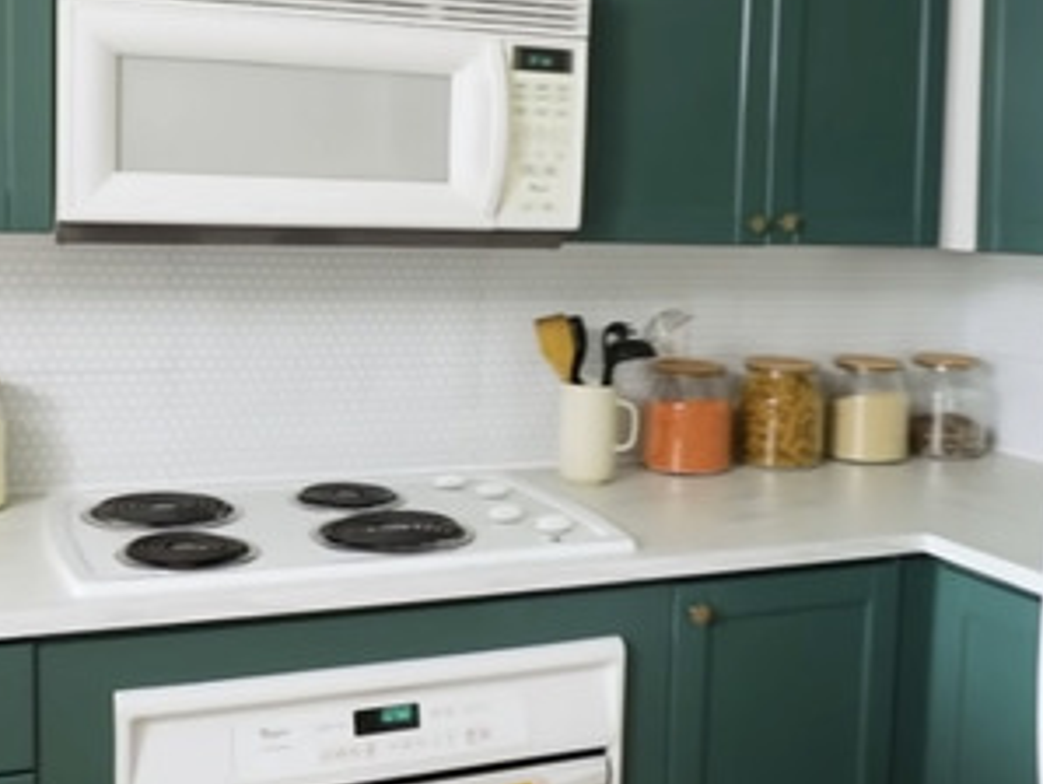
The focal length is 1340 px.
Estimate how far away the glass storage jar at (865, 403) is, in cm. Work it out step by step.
Opposite edges: (870, 354), (870, 465)
Physical size ≈ 21.8 cm
Size in pixels = 465 - 354 = 111 px
Depth = focal length · physical size / size in pixels = 1340 · 21.8 / 111 = 263.2 cm
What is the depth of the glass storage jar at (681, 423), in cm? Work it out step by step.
Opposite edges: (687, 357), (687, 476)
Physical size ≈ 21.9 cm
Size in pixels = 476 - 357 = 119 px
Depth = focal length · physical size / size in pixels = 1340 · 21.9 / 119 = 246.6 cm
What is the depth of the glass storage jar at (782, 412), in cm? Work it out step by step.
Opposite edges: (782, 356), (782, 469)
Physical size ≈ 21.7 cm
Size in pixels = 469 - 356 = 113 px
Depth = focal length · physical size / size in pixels = 1340 · 21.7 / 113 = 257.3 cm
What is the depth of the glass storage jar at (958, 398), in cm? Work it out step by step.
Opposite edges: (952, 351), (952, 460)
Physical size ≈ 22.6 cm
Size in pixels = 460 - 351 = 109 px
Depth = focal length · physical size / size in pixels = 1340 · 22.6 / 109 = 277.8 cm
